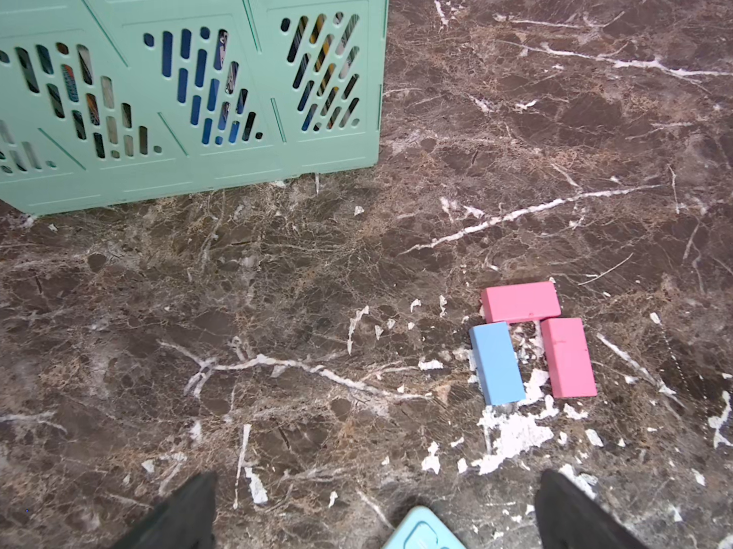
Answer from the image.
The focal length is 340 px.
**Along the approach direction, how far must the gripper still advance to reach the pink building block seen at (562, 332)?**
~17.5 centimetres

**need to line up on the green file organizer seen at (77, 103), how much each way**
19.8 centimetres left; 9.7 centimetres up

**Along the line the hand is pointing, how far ahead of the fingertips does the green file organizer lie?**
~19.3 centimetres

**You're trying to reach the pink building block seen at (562, 332). Move left or right?**
right

